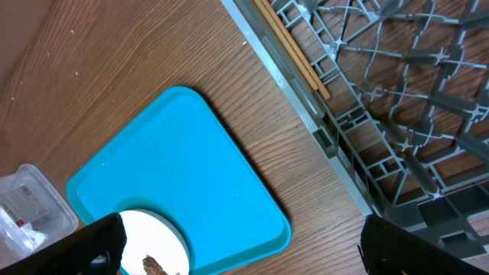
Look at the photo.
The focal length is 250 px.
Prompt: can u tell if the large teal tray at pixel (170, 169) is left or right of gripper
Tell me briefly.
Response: Left, judging by the image.

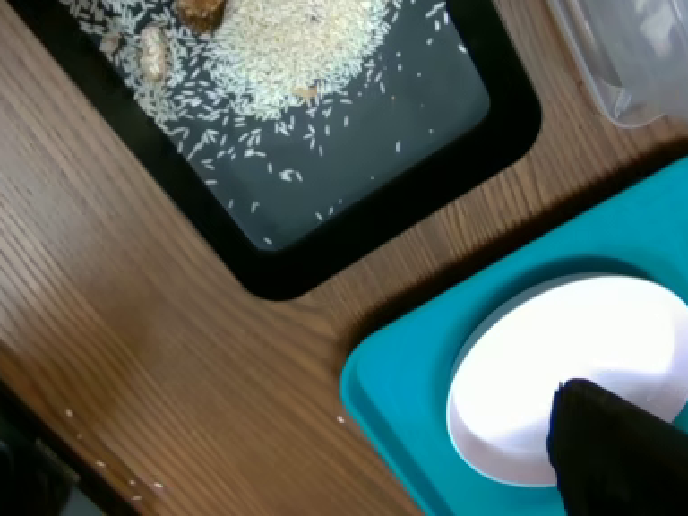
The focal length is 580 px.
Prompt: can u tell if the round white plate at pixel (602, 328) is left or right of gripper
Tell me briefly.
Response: Right, judging by the image.

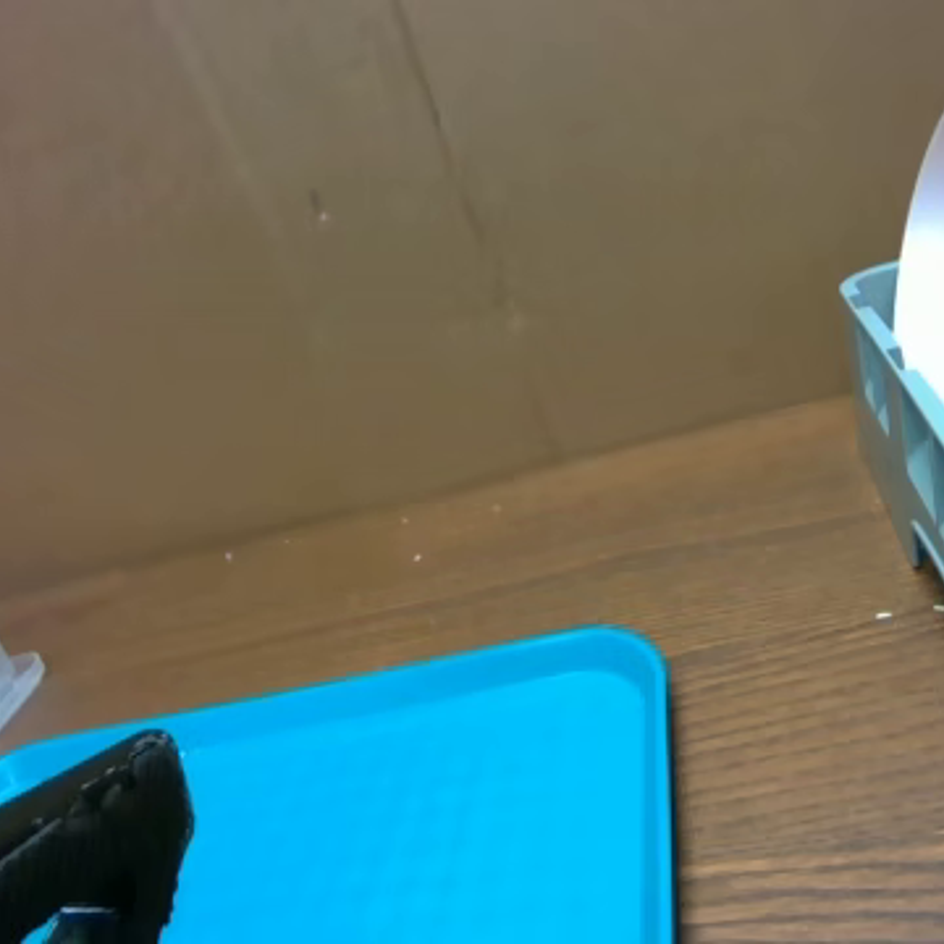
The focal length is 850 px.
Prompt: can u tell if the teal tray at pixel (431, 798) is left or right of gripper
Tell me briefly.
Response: Left, judging by the image.

